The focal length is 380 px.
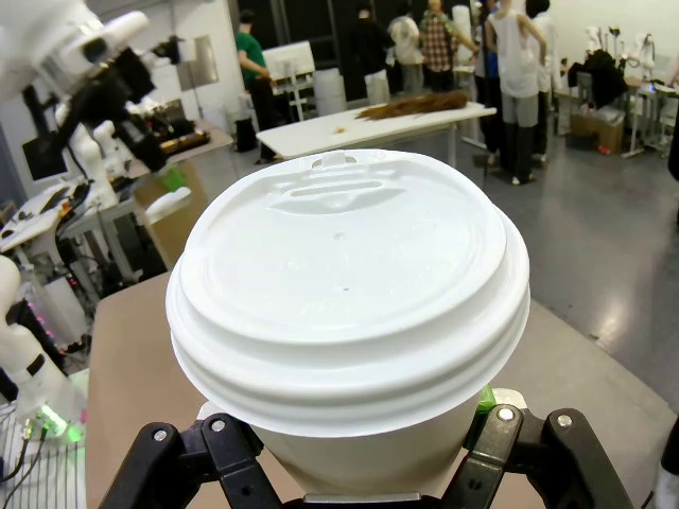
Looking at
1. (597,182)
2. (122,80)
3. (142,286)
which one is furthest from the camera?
(597,182)

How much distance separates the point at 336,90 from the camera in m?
4.54

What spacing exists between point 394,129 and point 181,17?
207.72 inches

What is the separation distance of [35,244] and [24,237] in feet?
0.77

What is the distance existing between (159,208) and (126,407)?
0.39 meters

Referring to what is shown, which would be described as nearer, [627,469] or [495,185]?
[627,469]

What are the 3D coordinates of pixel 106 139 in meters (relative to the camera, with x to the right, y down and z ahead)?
(-1.702, -0.903, 2.365)

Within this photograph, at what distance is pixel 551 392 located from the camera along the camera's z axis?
1.37 m

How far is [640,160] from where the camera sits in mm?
3194

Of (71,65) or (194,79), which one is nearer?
(71,65)

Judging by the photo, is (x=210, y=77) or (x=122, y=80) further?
(x=210, y=77)

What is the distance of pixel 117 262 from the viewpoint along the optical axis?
92.33 inches

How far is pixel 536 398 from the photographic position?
1368 millimetres

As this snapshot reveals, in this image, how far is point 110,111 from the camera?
13.08 inches

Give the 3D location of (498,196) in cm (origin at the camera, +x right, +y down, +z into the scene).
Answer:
(126.5, -53.0, 288.7)

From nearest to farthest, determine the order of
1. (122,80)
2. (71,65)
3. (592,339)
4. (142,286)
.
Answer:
(71,65) → (122,80) → (142,286) → (592,339)

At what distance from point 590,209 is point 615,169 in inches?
43.59

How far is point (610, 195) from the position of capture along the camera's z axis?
265.3cm

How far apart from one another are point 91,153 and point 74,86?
1.81 m

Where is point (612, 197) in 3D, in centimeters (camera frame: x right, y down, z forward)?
(226.1, -54.1, 261.0)

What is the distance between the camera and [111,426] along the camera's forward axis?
527mm

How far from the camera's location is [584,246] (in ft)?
7.07

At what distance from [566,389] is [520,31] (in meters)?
2.42
